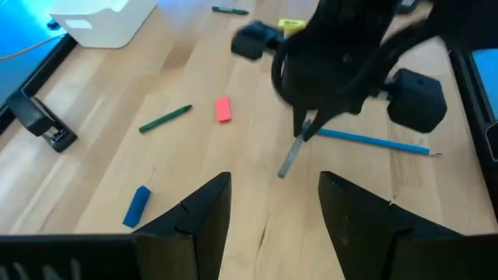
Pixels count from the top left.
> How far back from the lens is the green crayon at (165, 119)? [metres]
0.391 m
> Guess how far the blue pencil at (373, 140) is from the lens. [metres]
0.319 m
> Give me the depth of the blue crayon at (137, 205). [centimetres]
30.8 cm
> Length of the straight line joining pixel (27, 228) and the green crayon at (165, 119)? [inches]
9.0 in
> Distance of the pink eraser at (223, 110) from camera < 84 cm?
Yes
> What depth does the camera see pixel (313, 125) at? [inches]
10.5 in
